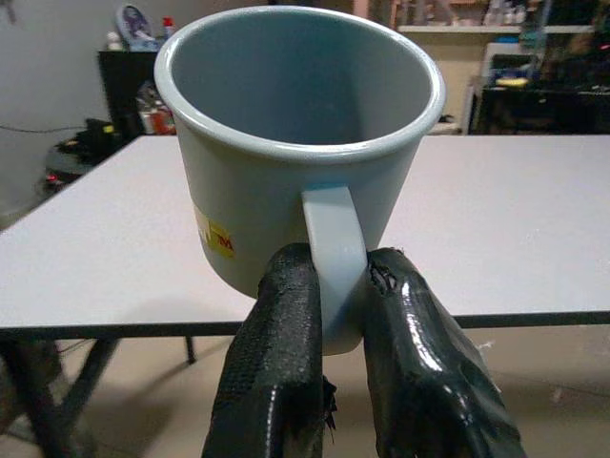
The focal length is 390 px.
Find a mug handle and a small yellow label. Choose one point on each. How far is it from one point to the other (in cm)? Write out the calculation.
Mug handle: pixel (337, 245), depth ~ 8.3 cm
Small yellow label: pixel (216, 238), depth ~ 12.4 cm
Difference in the image plane ~ 3.5 cm
Depth difference = 12.4 - 8.3 = 4.1 cm
Distance = sqrt(difference in the image plane**2 + depth difference**2) = sqrt(3.5**2 + 4.1**2) = 5.4 cm
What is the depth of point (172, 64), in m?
0.104
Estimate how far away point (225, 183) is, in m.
0.099
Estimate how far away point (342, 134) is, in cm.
15.5
